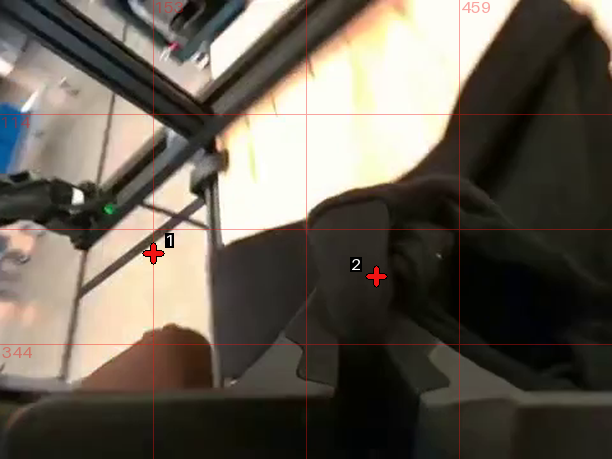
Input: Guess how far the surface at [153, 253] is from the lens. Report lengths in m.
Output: I'd say 1.985 m.
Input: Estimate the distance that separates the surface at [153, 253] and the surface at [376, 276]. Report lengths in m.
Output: Roughly 2.039 m.
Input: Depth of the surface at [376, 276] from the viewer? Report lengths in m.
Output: I'd estimate 0.091 m.
